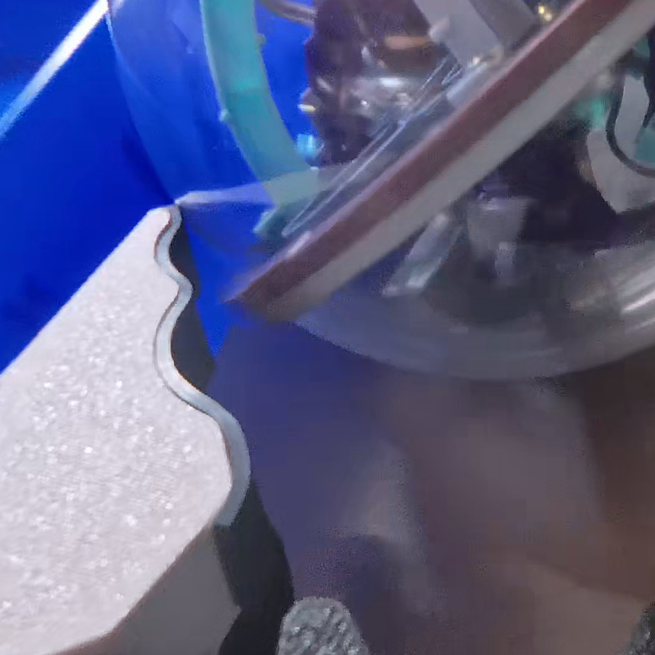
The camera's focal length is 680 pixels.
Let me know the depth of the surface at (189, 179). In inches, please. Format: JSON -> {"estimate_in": 4.7}
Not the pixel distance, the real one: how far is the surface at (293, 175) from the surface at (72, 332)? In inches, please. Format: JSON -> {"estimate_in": 1.4}
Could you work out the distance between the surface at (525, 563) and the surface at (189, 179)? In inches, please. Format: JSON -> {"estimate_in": 4.6}
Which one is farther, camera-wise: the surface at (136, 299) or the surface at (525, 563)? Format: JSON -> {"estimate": "surface at (525, 563)"}
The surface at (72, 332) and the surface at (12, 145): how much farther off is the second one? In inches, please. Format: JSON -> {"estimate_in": 1.5}
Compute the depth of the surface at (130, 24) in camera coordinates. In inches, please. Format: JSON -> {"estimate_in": 4.5}
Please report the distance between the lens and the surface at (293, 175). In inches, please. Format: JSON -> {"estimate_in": 4.0}
